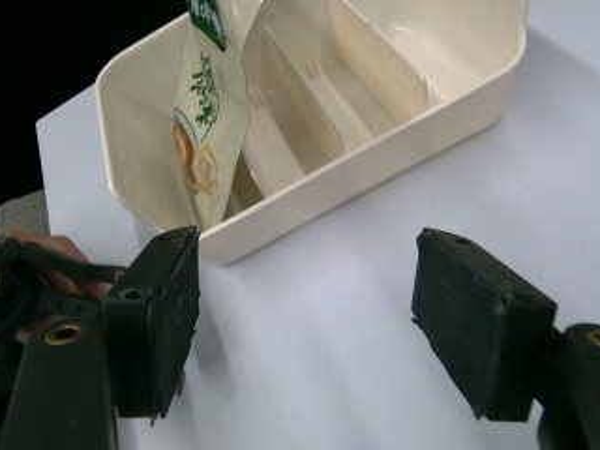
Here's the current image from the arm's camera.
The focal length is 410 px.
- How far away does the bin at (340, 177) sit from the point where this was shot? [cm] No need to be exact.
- Somewhere near 23 centimeters.
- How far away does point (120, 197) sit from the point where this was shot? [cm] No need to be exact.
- Somewhere near 21 centimeters.
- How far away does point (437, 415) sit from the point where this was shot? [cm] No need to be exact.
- Somewhere near 20 centimeters.
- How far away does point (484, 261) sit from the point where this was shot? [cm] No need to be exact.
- Somewhere near 8 centimeters.
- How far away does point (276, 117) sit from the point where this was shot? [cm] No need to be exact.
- Somewhere near 32 centimeters.
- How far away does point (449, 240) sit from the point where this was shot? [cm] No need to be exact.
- Somewhere near 9 centimeters.
